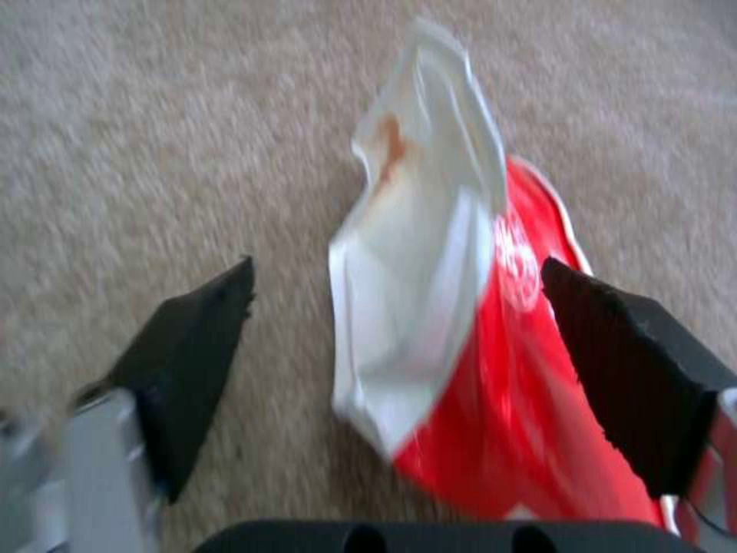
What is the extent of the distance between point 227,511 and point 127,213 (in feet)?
0.289

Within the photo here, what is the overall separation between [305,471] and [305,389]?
1.9 cm

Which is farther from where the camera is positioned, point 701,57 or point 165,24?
point 701,57

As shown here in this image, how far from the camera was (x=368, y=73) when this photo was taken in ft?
0.711

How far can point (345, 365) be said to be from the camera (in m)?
0.122

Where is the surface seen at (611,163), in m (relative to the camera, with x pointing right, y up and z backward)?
(0.149, 0.050, -0.227)

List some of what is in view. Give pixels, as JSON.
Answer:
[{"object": "cup", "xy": [461, 368]}]

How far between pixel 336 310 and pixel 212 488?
0.056 m

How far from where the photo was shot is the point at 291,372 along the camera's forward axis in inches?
4.71

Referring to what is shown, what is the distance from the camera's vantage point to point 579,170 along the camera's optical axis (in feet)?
0.703

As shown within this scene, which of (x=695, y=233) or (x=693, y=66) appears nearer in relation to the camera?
(x=695, y=233)

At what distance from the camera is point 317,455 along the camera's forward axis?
11.1cm

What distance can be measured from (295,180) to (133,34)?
0.107 m

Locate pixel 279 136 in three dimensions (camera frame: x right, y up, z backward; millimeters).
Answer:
(-42, 48, -173)

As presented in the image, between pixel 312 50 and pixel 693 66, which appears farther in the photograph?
pixel 693 66

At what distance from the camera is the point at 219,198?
0.480 feet

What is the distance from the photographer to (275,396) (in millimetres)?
115

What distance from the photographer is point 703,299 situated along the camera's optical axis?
0.182m
